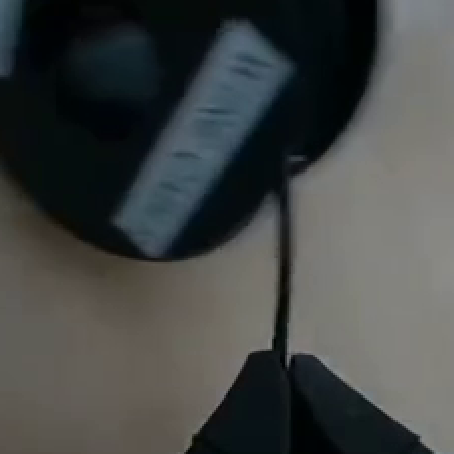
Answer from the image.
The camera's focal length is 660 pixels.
Determine whether the white label @ (245,71) is narrower than 3 cm. Answer yes or no.
Yes

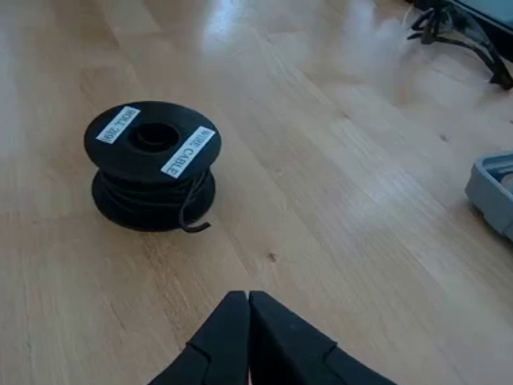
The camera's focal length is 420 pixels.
Determine whether the small black spool @ (144,134) is narrower than 10 cm. Answer yes or no.
Yes

